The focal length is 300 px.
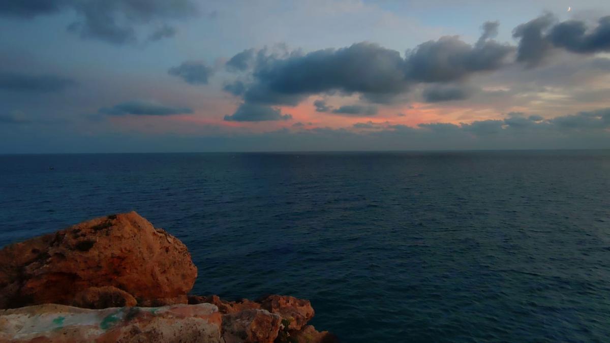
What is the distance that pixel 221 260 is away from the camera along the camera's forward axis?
38.3 meters

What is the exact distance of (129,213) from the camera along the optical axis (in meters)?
21.9

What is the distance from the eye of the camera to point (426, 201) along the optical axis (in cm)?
7412

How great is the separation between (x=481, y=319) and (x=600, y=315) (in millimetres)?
10415

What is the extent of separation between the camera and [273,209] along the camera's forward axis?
67.5 m

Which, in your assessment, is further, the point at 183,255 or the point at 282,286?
the point at 282,286

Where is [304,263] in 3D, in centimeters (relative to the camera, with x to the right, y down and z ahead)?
(-9, 1143, 3744)

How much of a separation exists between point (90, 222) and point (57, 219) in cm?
4943

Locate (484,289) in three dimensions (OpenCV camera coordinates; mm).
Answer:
(17992, 11808, 30328)

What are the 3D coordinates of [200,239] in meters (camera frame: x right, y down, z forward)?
(-15.98, 10.42, 46.34)

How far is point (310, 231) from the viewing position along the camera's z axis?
5106 centimetres

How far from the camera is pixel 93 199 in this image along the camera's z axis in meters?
77.2

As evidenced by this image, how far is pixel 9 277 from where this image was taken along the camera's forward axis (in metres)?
18.1

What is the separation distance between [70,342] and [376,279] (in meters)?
27.3

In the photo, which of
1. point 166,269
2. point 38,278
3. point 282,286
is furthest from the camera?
point 282,286

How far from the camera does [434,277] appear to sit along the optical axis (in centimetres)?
3303

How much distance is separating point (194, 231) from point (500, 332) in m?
43.0

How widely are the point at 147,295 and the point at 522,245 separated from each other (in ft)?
153

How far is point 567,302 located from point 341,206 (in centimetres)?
4504

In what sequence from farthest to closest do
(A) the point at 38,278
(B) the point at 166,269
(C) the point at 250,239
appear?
(C) the point at 250,239 > (B) the point at 166,269 > (A) the point at 38,278

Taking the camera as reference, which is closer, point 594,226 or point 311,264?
point 311,264

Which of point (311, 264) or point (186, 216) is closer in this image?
point (311, 264)

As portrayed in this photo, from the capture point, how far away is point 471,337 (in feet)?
76.0
